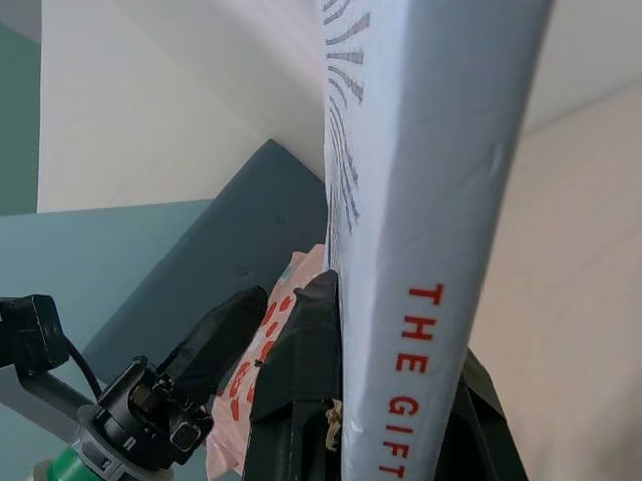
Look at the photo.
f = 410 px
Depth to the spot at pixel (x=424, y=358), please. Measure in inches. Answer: 2.5 in.
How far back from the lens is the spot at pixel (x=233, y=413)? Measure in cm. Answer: 81.7 cm.
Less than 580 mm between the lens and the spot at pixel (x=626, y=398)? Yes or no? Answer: Yes.
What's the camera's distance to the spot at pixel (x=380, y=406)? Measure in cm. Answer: 6.5 cm.
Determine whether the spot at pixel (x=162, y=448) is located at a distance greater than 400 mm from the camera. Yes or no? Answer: No.
